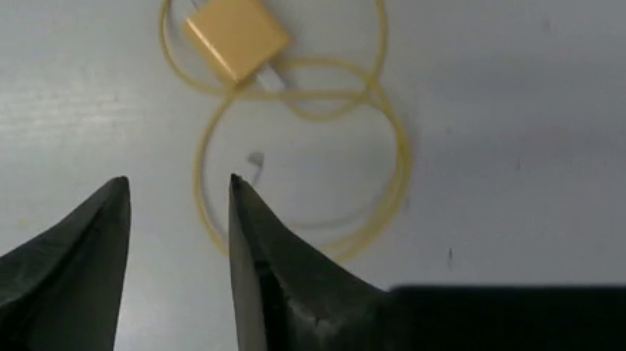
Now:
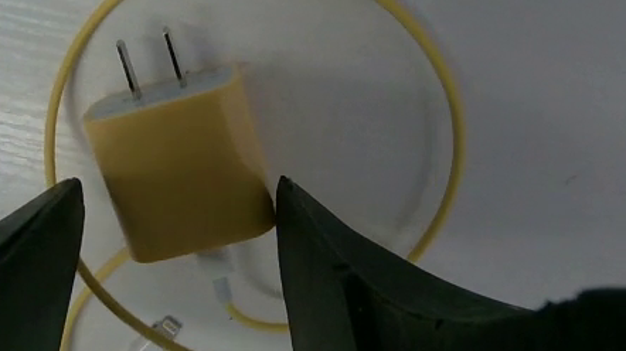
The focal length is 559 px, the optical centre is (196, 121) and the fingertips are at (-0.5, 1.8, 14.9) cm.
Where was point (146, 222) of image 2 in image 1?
[228, 57]
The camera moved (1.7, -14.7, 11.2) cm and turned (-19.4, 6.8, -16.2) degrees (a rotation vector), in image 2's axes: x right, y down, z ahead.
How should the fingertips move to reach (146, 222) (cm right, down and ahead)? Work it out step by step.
Match in image 1: (228, 57)
Lens distortion: small
Corrected for the turn = (228, 57) rotated by (19.4, -6.8, 16.2) degrees = (209, -145)
Shift in y = -145 - 222 = -367 px
Pixels from centre = -145 - 121 = -266 px
Depth = (focal length * move down - pixels from centre * move ahead) / shift = (559 * (-14.7) - (-266) * 11.2) / (-367) = (-8217.3 - (-2979.2)) / (-367) = -5238.1 / (-367) = 14.3 cm
Right of the camera = (x - centre x) * depth / focal length = (146 - 196) * 14.3 / 559 = -1.3 cm
Down from the camera = (y - centre y) * depth / focal length = (222 - 121) * 14.3 / 559 = 2.6 cm
From the fingertips = (right, down, depth) - fingertips = (-1.3, 2.6, 14.3) - (-0.5, 1.8, 14.9) = (-0.8, 0.8, -0.6) cm
Is that point where the fingertips would close? yes
